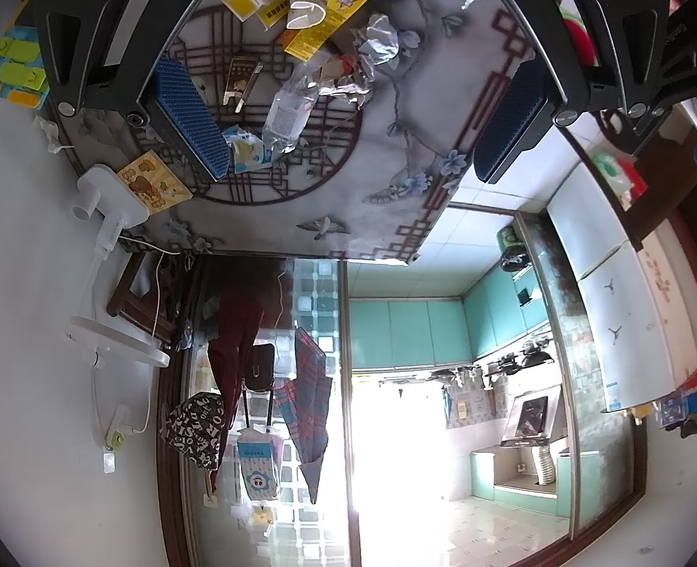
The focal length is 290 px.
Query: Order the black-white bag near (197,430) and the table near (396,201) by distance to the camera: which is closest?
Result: table
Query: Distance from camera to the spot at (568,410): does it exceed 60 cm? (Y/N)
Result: Y
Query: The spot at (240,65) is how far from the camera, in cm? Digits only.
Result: 31.0
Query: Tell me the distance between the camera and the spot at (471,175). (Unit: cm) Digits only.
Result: 149.1
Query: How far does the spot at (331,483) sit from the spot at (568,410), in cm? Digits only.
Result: 132.6
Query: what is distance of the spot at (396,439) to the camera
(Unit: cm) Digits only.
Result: 279.2
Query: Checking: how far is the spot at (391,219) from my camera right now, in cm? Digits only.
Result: 67.6
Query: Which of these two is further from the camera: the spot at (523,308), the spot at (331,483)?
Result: spot at (523,308)
